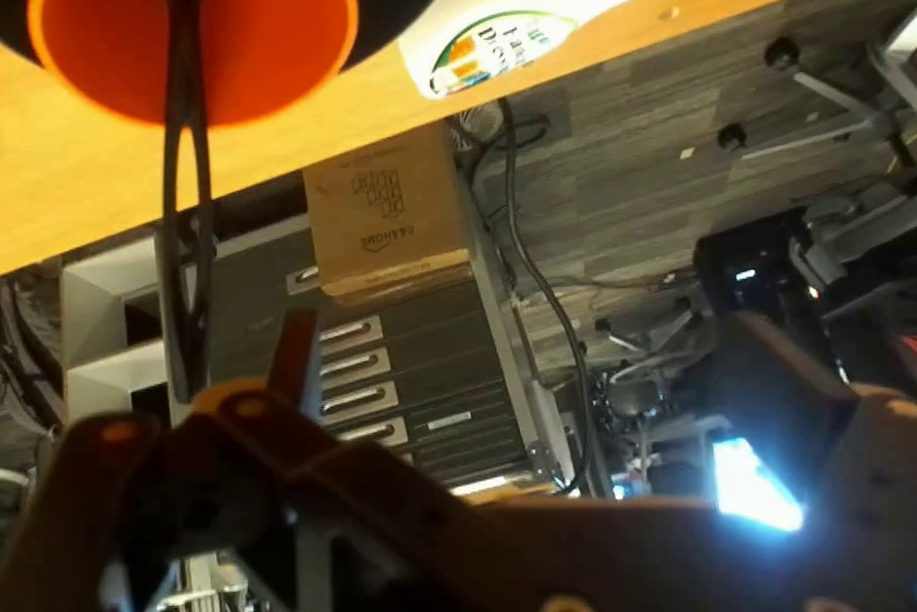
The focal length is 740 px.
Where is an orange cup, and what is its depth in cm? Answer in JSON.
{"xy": [277, 7], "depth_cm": 20.9}
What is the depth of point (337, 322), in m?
1.469
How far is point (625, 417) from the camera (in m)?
3.144
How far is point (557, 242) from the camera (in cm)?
211.8
